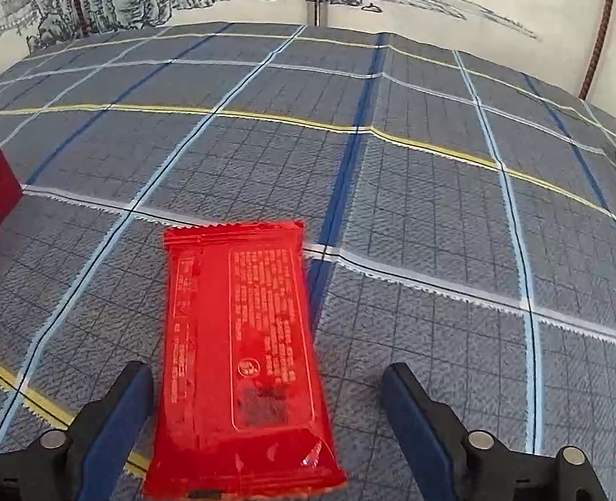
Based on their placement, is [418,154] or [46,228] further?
[418,154]

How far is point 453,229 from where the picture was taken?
0.175m

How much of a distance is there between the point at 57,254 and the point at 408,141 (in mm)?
222

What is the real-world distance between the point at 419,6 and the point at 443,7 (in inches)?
1.60

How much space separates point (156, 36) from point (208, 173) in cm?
38.0

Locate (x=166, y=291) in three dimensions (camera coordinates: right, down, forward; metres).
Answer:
(-0.055, 0.016, 0.131)

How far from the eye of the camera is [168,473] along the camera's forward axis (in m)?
0.086

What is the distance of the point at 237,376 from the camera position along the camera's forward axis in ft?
0.352

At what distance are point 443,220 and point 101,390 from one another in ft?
0.582

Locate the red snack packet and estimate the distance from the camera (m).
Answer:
(241, 359), 0.111 m

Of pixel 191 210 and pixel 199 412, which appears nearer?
pixel 199 412

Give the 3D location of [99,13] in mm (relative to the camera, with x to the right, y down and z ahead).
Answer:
(-406, -503, 526)

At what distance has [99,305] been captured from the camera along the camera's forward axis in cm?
13.5

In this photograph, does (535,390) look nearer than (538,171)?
Yes

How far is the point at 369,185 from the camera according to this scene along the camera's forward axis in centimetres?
19.1

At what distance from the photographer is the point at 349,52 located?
0.349 m

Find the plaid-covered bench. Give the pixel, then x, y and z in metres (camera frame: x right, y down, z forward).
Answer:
(439, 202), at (0.073, -0.027, 0.188)

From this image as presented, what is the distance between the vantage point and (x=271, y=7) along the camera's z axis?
1.714 feet

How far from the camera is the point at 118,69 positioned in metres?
0.328
